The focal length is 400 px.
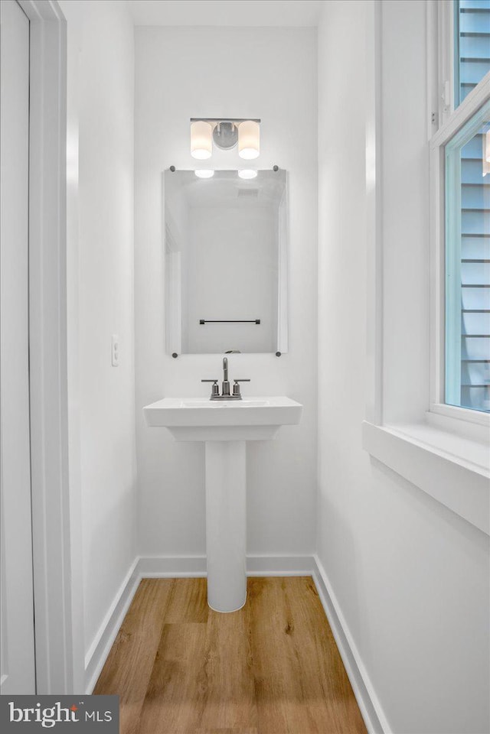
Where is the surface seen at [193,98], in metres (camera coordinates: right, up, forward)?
(-0.25, 1.32, 1.94)

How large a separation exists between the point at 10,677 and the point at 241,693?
69cm

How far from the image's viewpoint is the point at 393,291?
41.5 inches

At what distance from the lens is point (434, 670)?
0.76 meters

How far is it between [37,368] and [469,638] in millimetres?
1087

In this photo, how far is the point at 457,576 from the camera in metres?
0.68

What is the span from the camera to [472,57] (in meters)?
0.93

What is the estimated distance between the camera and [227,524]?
1637mm

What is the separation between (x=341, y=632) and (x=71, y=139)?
1789 millimetres

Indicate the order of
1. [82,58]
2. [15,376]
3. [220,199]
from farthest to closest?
[220,199] → [82,58] → [15,376]

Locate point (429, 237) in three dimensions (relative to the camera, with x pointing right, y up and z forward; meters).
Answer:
(0.49, 0.34, 1.05)

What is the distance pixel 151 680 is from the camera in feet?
4.24

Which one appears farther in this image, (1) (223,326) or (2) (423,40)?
(1) (223,326)

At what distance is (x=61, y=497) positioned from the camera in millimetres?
1061

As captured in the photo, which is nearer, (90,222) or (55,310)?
(55,310)

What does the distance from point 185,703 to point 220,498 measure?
652 mm

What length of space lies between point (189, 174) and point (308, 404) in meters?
1.28

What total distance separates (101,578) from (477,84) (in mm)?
1798

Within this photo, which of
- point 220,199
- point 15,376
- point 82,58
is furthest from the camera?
point 220,199

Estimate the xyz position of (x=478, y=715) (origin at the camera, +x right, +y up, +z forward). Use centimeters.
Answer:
(36, -54, 62)

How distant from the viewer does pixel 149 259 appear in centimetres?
196

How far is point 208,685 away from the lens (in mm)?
1271
